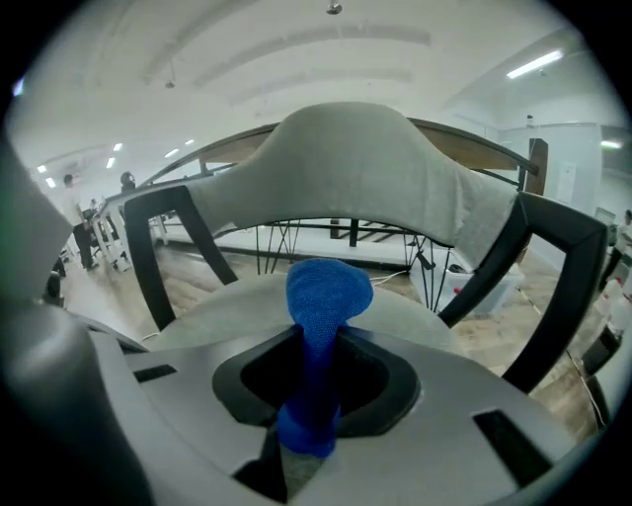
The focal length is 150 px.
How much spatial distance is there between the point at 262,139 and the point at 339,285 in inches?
16.49

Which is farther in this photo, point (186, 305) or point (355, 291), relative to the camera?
point (186, 305)

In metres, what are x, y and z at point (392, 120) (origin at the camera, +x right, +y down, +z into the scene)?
(0.143, -0.254, 0.213)

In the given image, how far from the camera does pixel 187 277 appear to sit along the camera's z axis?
3.216ft

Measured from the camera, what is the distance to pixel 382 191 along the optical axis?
26.2 cm

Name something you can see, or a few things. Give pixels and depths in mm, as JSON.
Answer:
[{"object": "seat", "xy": [416, 317], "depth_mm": 184}, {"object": "cloth", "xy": [321, 306], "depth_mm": 100}]

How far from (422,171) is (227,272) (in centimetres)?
42.8

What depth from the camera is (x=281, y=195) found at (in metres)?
0.304

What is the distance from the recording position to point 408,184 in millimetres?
229

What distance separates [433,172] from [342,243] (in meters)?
1.007

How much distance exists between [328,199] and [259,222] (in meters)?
0.157

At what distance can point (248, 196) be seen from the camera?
0.913 feet

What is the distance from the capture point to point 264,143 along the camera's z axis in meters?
0.273

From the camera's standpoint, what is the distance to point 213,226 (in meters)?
0.251

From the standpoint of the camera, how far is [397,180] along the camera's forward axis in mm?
240

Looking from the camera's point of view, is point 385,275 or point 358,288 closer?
point 358,288

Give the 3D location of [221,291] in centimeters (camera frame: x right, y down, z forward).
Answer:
(-17.8, 7.1, 24.7)

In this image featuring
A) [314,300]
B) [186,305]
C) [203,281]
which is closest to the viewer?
[314,300]
